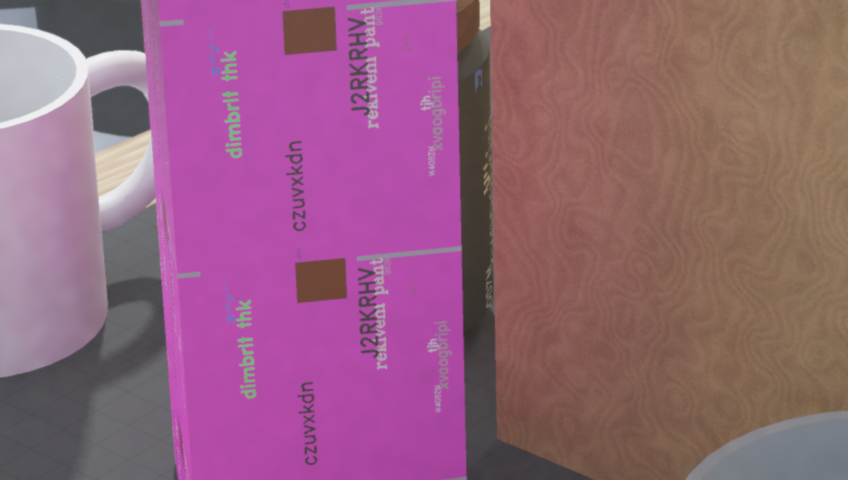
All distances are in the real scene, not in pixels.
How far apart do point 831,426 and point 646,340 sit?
120 mm

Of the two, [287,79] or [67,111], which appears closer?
[287,79]

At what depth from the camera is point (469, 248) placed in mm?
861

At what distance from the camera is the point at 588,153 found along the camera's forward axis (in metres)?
0.772

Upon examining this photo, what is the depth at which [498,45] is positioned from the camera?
2.551 ft

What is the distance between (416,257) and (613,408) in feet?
0.326

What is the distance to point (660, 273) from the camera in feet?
2.530

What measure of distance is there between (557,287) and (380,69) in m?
0.117

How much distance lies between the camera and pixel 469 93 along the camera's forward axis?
840 millimetres

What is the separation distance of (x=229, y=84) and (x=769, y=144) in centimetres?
12.9

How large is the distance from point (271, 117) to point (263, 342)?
0.189 ft

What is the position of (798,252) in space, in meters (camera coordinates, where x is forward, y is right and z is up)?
(0.739, 0.088, -0.003)

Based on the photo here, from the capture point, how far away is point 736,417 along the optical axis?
30.44 inches

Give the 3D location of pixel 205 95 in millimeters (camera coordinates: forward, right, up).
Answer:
(696, -48, 32)

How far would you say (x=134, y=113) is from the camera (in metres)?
2.404

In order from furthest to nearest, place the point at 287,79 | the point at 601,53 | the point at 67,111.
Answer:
the point at 67,111 > the point at 601,53 > the point at 287,79

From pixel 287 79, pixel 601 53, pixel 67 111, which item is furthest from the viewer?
pixel 67 111

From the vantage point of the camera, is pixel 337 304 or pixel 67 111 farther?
pixel 67 111

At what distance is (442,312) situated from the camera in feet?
2.400

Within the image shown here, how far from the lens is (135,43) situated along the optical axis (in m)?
2.373

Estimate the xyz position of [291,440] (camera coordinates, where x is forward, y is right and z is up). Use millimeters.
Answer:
(741, -31, -47)

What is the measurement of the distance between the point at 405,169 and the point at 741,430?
4.72 inches
